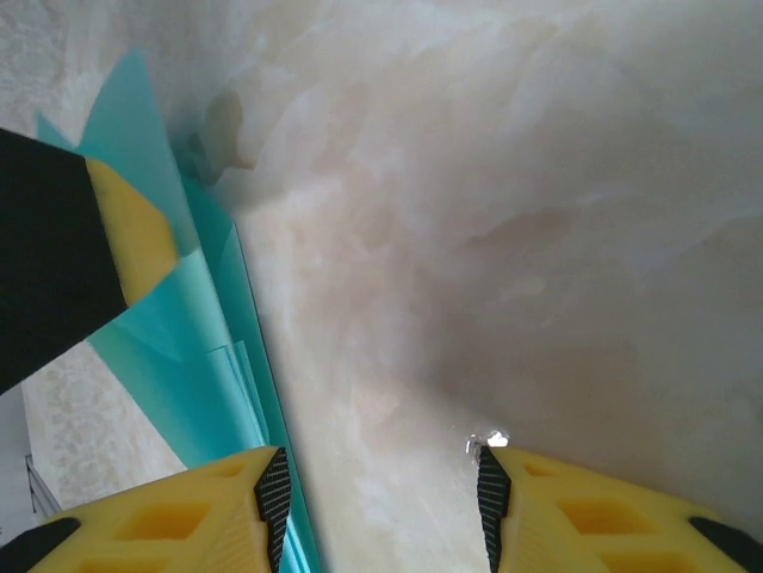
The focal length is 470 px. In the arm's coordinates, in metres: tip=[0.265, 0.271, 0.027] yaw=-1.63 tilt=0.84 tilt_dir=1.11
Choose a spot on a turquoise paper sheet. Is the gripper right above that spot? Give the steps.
Turquoise paper sheet: pixel (223, 402)
Going straight down, the gripper lands at: (438, 441)
Gap right in the image ≈ -0.076 m
Gap up in the image ≈ -0.008 m (measured in the arm's xy plane; from this camera angle, the point appears above the landing spot)
Image right, in the arm's axes = (cos(yaw), sin(yaw)) = (cos(-1.63), sin(-1.63)) = (-0.059, -0.998)
Image up, in the arm's axes = (-sin(yaw), cos(yaw)) = (0.998, -0.059)
Move = gap right × image right + gap up × image up = -0.076 × (-0.059, -0.998) + (-0.008) × (0.998, -0.059) = (-0.004, 0.076) m
Target = tip + move = (0.265, 0.271) + (-0.004, 0.076) = (0.261, 0.347) m
Length of the move = √((-0.004)² + 0.076²) = 0.076 m
Lined up (within 0.02 m)? 0.076 ≥ 0.02, so no
